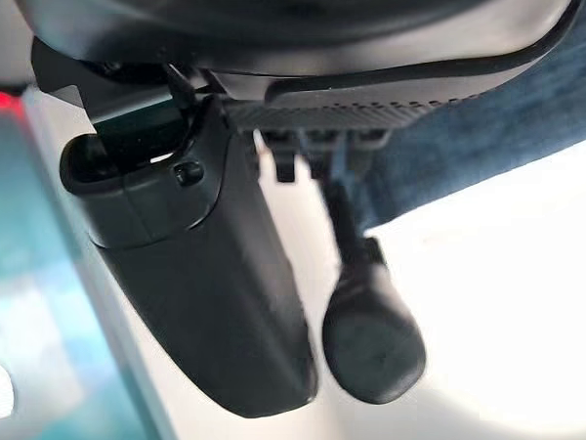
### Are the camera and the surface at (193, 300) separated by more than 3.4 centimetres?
Yes.

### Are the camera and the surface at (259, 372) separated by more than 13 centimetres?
No.

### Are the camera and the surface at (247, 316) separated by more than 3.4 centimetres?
Yes.

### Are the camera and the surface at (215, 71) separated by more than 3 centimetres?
Yes.

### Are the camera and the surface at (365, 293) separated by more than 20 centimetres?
No.

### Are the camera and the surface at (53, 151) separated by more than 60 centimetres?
Yes.

